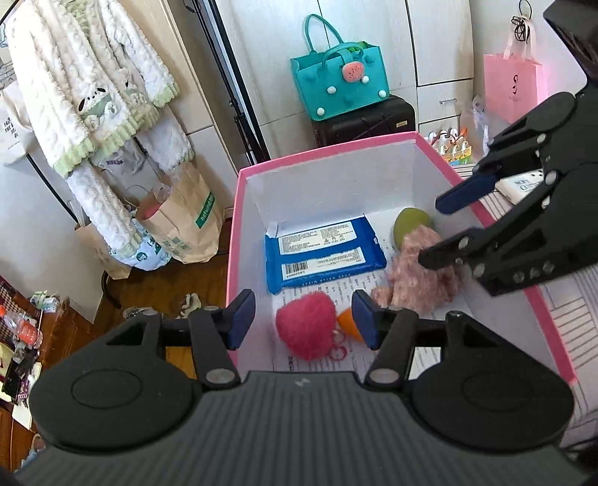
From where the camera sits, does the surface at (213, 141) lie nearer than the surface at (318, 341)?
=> no
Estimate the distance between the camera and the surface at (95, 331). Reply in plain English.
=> Looks like 27 inches.
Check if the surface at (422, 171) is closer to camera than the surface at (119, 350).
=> no
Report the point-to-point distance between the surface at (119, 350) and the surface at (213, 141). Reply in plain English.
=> Looks like 47 inches.
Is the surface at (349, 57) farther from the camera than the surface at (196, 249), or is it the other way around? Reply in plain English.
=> Looks like the surface at (196, 249).
